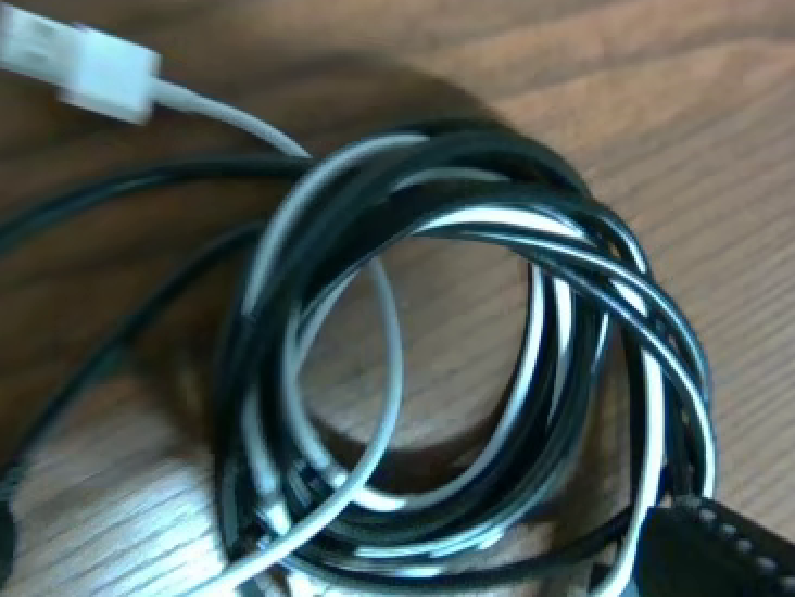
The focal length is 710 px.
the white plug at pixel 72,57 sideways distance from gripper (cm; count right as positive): -4
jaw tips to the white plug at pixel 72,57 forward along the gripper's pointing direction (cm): 6
